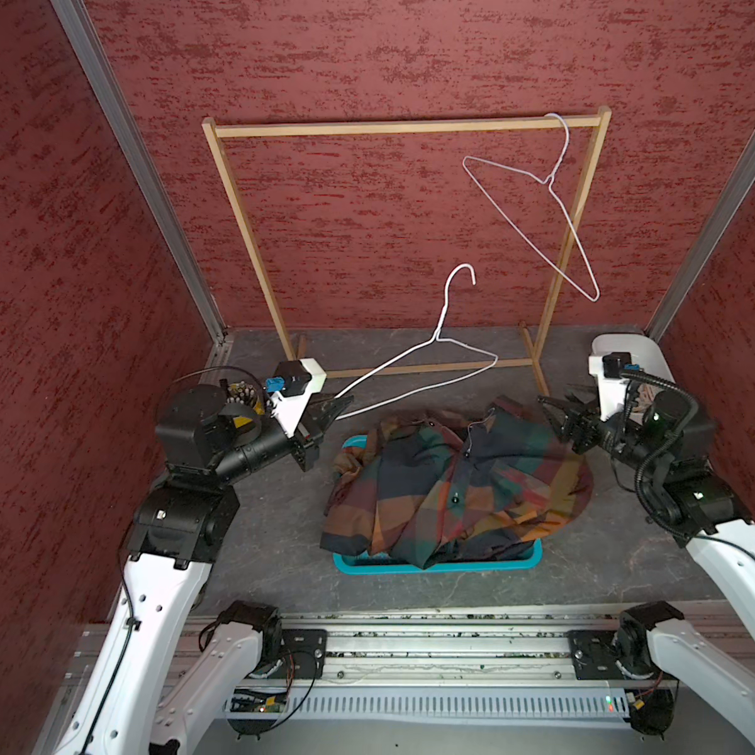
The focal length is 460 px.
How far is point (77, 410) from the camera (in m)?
0.756
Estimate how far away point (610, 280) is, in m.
1.133
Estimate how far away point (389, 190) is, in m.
0.950
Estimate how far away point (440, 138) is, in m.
0.861
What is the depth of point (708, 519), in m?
0.507
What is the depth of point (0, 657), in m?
0.617
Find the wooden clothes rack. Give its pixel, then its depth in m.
(219, 128), 0.673 m
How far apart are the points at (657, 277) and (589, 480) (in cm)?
60.9
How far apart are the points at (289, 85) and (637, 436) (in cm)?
80.2
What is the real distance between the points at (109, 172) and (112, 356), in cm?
33.3
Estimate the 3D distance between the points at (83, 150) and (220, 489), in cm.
67.7
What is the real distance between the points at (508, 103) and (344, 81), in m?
0.291
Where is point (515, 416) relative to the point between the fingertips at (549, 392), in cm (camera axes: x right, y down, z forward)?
-3.8, 4.4, 7.1
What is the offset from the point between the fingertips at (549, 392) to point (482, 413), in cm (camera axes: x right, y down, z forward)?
-9.2, 4.1, 9.7
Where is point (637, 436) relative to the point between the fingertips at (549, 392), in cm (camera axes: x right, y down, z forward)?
8.2, 5.3, -11.6
